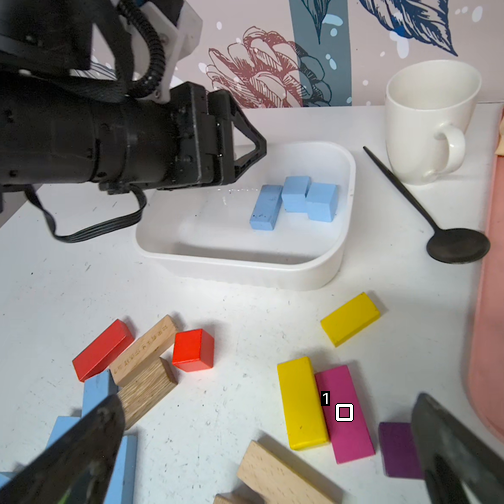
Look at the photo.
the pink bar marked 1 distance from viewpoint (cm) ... 22.3
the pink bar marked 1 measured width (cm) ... 2.9
